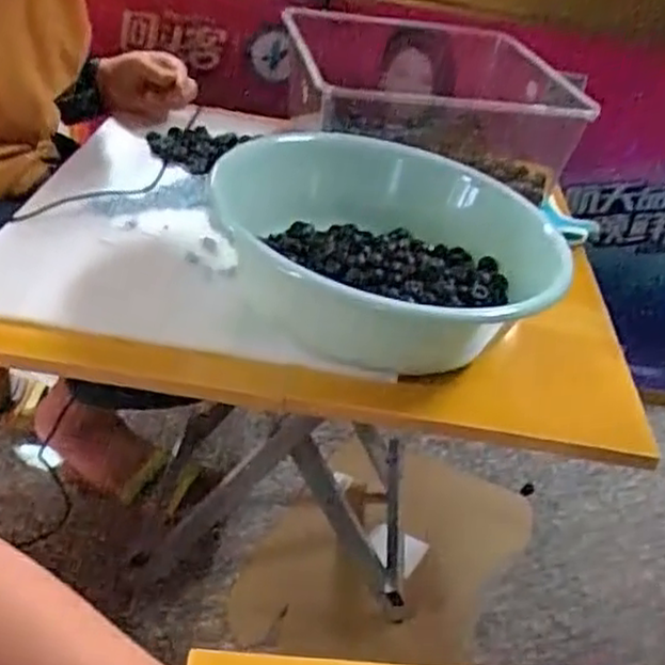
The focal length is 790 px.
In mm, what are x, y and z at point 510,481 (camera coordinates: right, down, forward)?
(305, 256, 1342)

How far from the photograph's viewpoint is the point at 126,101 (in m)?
1.10

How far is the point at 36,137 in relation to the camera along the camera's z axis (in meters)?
0.98

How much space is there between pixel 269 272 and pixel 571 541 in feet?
2.81

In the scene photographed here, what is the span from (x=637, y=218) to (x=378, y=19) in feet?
1.99

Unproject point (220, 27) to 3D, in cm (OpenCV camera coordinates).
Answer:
(-18.6, -50.8, 132.9)

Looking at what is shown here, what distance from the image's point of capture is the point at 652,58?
1212 millimetres

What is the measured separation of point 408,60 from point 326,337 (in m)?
0.82

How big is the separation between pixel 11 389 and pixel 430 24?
847 mm

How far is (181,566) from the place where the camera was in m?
1.13

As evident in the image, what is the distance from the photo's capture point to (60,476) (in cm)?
120.1

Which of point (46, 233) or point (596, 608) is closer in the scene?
point (46, 233)

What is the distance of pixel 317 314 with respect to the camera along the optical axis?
59.5 cm

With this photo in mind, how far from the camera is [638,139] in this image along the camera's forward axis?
4.261ft

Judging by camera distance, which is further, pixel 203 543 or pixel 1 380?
pixel 1 380

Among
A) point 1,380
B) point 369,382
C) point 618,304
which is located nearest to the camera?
point 369,382

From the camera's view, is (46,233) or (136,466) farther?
(136,466)

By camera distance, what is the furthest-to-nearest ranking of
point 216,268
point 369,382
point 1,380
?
point 1,380
point 216,268
point 369,382

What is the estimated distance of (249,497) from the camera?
1181mm

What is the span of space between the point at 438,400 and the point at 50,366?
1.018ft

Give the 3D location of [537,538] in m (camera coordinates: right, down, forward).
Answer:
(0.320, 0.321, 1.220)

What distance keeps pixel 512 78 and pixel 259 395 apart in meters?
0.76

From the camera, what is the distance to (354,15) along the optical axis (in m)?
1.11
